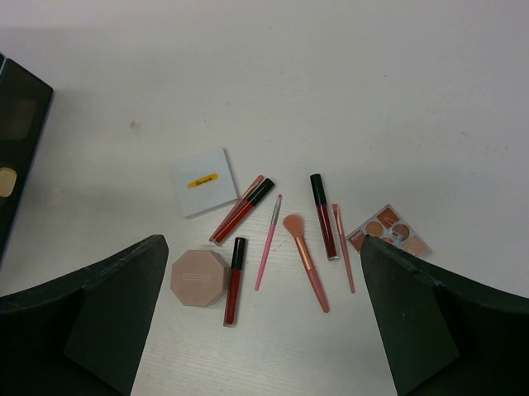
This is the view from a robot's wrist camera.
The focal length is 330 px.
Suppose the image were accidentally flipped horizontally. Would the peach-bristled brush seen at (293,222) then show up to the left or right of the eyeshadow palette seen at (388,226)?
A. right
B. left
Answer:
A. right
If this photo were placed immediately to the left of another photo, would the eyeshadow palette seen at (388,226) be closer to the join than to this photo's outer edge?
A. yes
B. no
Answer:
A. yes
